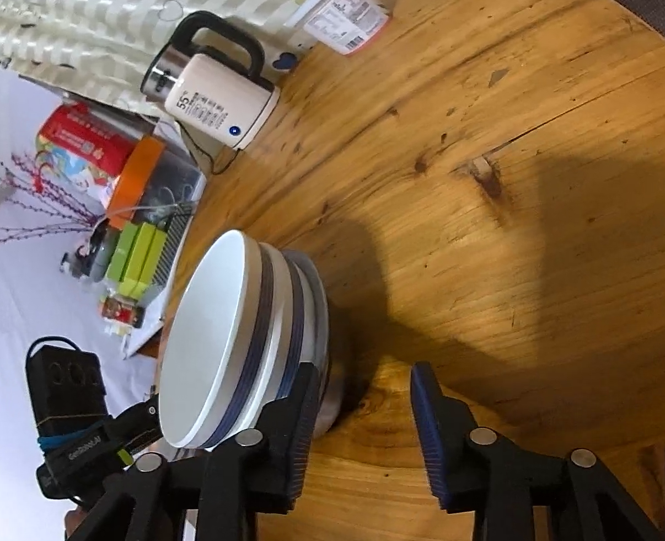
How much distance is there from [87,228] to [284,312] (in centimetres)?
123.4

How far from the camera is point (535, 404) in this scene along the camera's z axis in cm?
9.7

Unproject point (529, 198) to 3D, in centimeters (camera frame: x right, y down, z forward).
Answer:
(8.5, -3.3, 12.8)

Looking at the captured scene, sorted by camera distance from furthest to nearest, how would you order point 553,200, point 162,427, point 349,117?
1. point 349,117
2. point 162,427
3. point 553,200

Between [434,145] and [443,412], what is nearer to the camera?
[443,412]

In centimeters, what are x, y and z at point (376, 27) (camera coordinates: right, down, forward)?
(4.6, -29.4, 33.1)

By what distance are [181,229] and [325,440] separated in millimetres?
747

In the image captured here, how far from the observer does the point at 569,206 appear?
11.1cm

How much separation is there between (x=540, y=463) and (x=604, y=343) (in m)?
0.05

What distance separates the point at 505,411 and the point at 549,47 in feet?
0.66

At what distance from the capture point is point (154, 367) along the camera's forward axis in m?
1.25

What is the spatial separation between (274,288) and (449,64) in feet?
0.67

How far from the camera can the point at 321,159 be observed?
0.996 feet

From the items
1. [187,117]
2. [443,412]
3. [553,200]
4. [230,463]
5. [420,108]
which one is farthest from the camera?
[187,117]

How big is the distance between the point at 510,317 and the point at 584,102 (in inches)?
4.46

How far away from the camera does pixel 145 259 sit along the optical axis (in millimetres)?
746

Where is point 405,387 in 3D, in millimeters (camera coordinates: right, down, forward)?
(33, 53, 146)

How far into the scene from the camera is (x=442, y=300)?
14.7 cm

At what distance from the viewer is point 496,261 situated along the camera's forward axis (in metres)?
0.13

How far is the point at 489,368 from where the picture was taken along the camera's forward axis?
117 millimetres

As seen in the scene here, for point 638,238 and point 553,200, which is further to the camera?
point 553,200

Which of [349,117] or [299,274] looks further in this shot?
[349,117]

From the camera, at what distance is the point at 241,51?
1.718 feet
